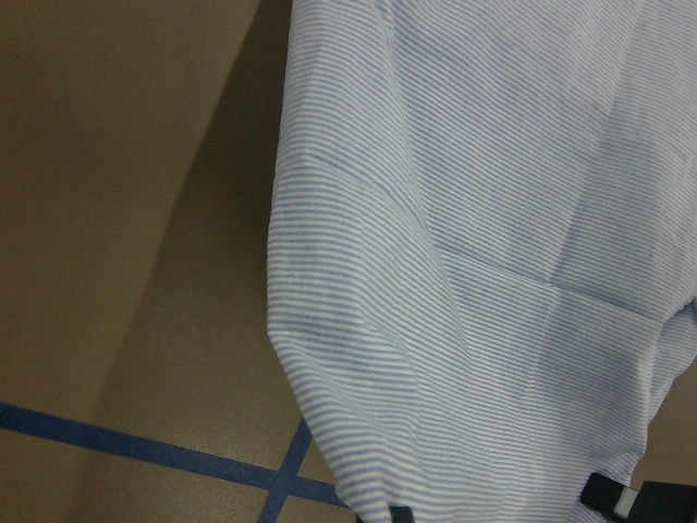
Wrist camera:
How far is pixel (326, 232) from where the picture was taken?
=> about 6.8 inches
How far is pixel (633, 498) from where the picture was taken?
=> about 10.3 inches
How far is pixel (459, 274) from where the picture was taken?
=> about 10.0 inches
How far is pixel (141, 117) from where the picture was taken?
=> about 8.1 inches
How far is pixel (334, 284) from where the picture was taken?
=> about 6.7 inches
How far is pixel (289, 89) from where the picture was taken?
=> about 7.3 inches
